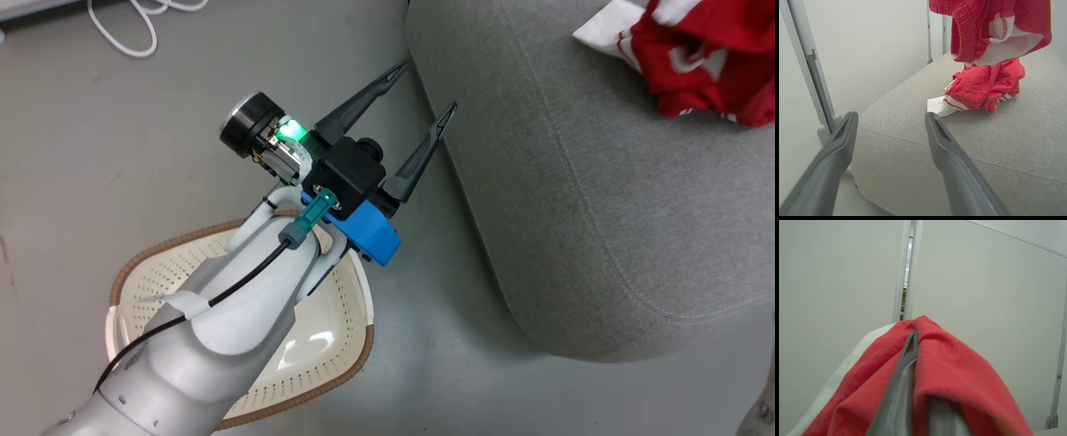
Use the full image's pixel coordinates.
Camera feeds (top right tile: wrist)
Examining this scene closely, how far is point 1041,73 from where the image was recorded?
53.5 cm

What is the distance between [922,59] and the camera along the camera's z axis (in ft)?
4.626

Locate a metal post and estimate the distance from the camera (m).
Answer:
(811, 64), 0.541 m

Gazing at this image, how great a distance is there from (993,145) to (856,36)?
2.215 ft

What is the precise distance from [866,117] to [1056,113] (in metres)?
0.405

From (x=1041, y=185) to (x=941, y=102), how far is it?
207mm

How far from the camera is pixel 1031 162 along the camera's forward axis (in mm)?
287

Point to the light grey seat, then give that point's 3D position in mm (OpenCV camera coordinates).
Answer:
(1026,142), at (168, 56, 310)

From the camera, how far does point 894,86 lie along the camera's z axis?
3.513 ft

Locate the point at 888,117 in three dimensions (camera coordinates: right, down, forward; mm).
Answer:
(-83, 22, 417)

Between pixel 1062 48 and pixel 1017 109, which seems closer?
pixel 1017 109

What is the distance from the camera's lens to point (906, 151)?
13.98 inches

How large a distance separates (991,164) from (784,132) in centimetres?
56.4

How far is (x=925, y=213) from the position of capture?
37.8 centimetres

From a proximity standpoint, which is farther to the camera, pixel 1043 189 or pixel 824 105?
pixel 824 105

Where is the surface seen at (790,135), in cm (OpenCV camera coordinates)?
(-41.9, 9.0, 50.0)

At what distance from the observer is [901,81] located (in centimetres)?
114.0

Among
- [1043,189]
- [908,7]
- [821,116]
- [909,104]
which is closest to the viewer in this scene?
[1043,189]

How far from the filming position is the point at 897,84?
1100 millimetres
